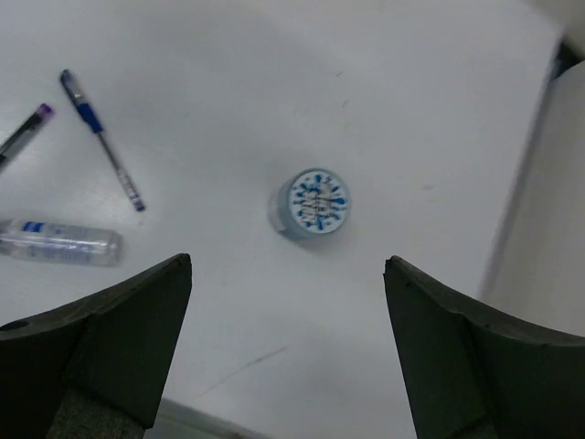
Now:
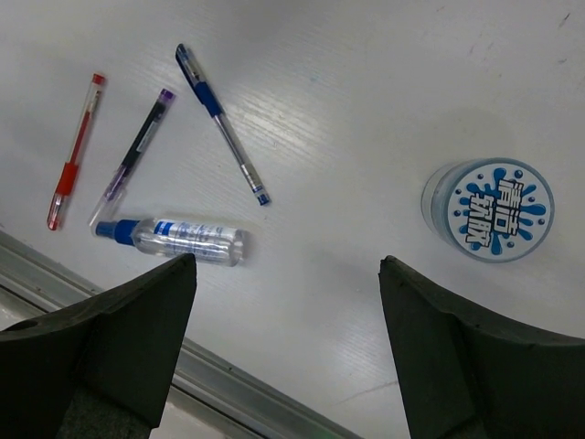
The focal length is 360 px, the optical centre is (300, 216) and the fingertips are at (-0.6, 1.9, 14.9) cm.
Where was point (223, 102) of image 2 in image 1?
[105, 123]
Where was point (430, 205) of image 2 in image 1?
[275, 205]
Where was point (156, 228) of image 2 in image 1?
[25, 227]
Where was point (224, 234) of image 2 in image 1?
[99, 236]
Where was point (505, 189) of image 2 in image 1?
[322, 188]
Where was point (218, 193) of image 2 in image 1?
[93, 199]
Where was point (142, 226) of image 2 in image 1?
[3, 226]
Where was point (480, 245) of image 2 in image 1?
[310, 224]
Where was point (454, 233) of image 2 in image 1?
[294, 217]
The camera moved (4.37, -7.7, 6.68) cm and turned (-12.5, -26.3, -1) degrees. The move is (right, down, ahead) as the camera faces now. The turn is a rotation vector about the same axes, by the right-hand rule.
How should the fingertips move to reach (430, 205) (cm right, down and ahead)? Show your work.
In image 1: (275, 205)
Lens distortion: small
Corrected for the turn = (275, 205) rotated by (12.5, 26.3, 1) degrees = (452, 120)
Parallax in y = 120 - 205 = -85 px
Pixels from centre = 120 - 216 = -96 px
Depth = (focal length · move down - pixels from centre · move ahead) / parallax = (360 · (-7.7) - (-96) · 6.68) / (-85) = (-2772 - (-641.28)) / (-85) = -2130.72 / (-85) = 25.1 cm
Right of the camera = (x - centre x) · depth / focal length = (430 - 300) · 25.1 / 360 = 9.1 cm
Down from the camera = (y - centre y) · depth / focal length = (205 - 216) · 25.1 / 360 = -0.8 cm
From the fingertips = (right, down, depth) - fingertips = (9.1, -0.8, 25.1) - (-0.6, 1.9, 14.9) = (9.7, -2.7, 10.2) cm
Between the fingers? no
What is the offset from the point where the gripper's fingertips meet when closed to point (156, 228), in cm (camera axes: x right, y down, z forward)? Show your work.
In image 1: (25, 227)
Lens distortion: small
Corrected for the turn = (25, 227) rotated by (12.5, 26.3, 1) degrees = (228, 149)
Parallax in y = 149 - 228 = -79 px
Pixels from centre = 149 - 216 = -67 px
Depth = (focal length · move down - pixels from centre · move ahead) / parallax = (360 · (-7.7) - (-67) · 6.68) / (-79) = (-2772 - (-447.56)) / (-79) = -2324.44 / (-79) = 29.4 cm
Right of the camera = (x - centre x) · depth / focal length = (156 - 300) · 29.4 / 360 = -11.8 cm
Down from the camera = (y - centre y) · depth / focal length = (228 - 216) · 29.4 / 360 = 1.0 cm
From the fingertips = (right, down, depth) - fingertips = (-11.8, 1.0, 29.4) - (-0.6, 1.9, 14.9) = (-11.2, -0.9, 14.5) cm
Between the fingers? no
